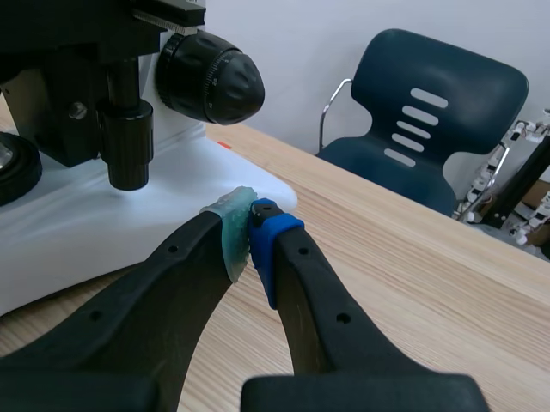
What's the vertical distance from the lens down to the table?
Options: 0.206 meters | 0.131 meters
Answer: 0.206 meters
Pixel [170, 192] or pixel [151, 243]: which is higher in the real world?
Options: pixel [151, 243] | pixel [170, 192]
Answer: pixel [170, 192]
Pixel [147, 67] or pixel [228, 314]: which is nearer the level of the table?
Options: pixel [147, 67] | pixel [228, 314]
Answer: pixel [228, 314]
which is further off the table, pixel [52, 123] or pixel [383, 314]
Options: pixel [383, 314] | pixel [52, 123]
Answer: pixel [52, 123]
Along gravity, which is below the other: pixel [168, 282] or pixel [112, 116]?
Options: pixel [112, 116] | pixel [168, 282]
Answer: pixel [112, 116]
